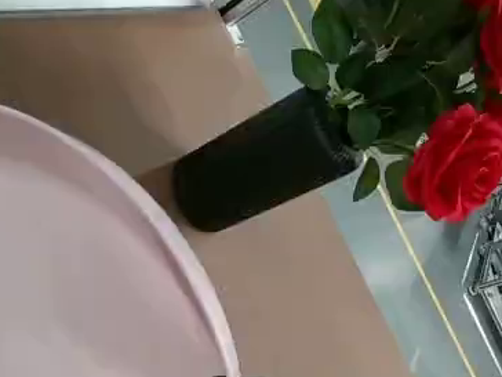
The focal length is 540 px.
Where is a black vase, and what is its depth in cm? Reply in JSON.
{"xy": [290, 148], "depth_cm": 50.0}
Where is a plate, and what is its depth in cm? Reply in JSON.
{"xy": [26, 319], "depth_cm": 18.9}
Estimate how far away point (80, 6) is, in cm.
57.1
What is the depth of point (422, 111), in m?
0.477
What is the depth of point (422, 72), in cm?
46.3
